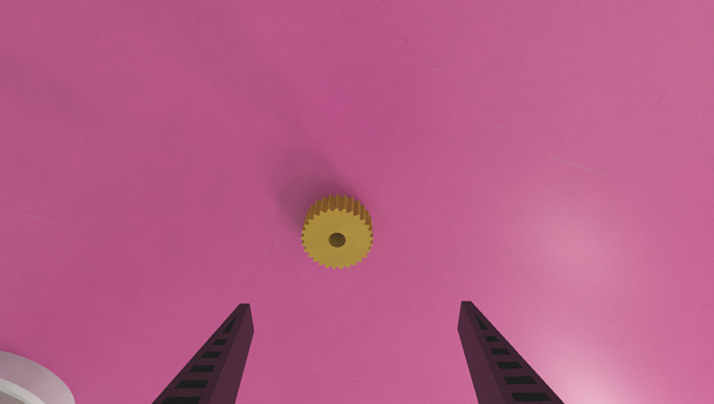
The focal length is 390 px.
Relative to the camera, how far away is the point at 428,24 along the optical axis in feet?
0.545

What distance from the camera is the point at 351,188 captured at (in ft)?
0.662

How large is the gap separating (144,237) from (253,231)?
6.2 cm

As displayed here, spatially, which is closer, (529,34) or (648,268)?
(529,34)

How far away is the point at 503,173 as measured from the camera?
19.8 centimetres

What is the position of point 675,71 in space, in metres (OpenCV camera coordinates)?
(0.145, -0.059, 0.175)

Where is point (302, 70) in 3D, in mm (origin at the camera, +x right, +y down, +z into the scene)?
(-25, -60, 175)

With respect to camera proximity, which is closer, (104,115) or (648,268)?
(104,115)

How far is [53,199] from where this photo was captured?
20.4 centimetres

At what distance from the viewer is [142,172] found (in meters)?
0.197

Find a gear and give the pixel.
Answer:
(338,220)

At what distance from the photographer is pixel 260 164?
0.642 ft

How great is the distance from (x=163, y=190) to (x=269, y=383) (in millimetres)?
155

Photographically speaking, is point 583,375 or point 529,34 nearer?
point 529,34

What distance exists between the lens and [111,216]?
0.209 metres

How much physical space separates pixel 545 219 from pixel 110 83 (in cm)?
22.7

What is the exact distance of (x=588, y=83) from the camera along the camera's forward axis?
0.582 feet

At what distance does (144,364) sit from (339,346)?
0.440ft
